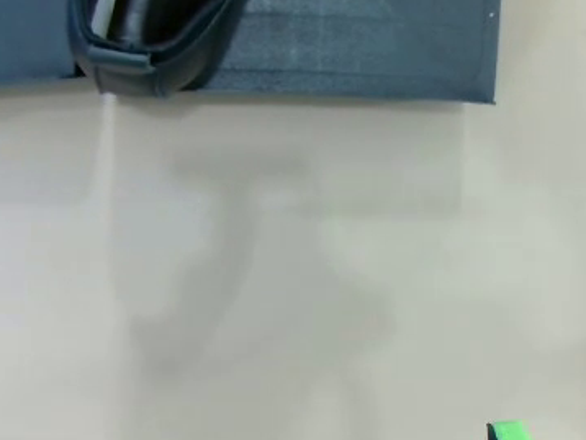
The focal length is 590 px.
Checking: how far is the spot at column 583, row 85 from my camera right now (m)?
Its depth is about 0.384 m.
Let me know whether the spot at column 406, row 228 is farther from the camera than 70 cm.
No
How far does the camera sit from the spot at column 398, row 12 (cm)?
About 30.1 cm from the camera.
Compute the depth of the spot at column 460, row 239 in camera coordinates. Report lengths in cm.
Around 37.7 cm.
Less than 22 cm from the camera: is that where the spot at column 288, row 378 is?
No
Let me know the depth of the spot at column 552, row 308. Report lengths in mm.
I'd say 382 mm.
